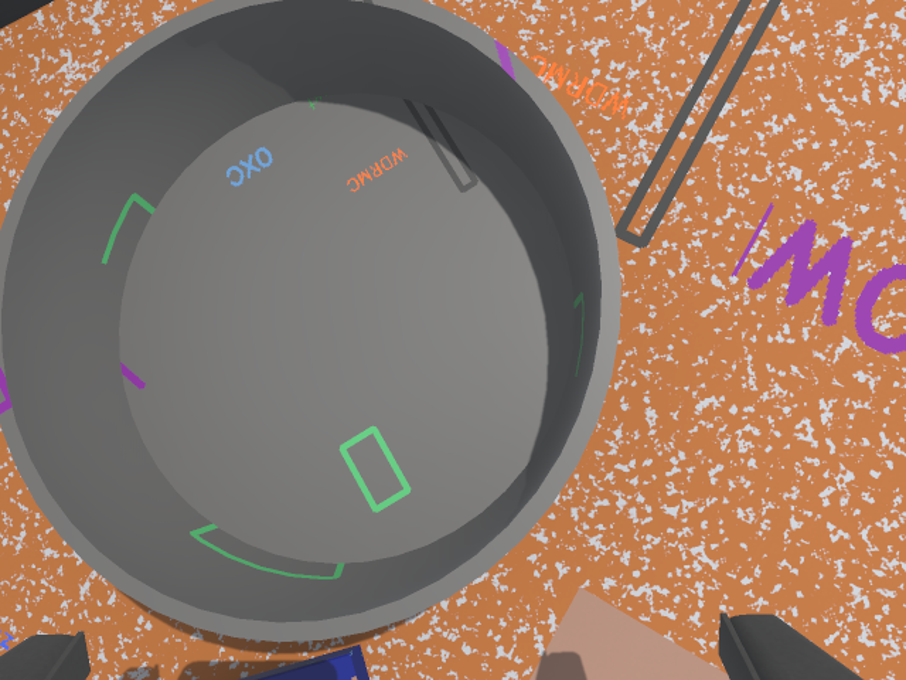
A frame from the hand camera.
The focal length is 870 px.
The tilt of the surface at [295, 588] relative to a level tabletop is 78°.
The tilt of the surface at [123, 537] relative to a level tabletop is 82°.
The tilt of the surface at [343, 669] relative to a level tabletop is 1°.
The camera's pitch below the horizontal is 78°.
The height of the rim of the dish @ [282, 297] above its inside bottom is 3.3 cm.
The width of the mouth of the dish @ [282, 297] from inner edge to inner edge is 12.2 cm.
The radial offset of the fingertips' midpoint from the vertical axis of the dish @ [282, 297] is 6.4 cm.
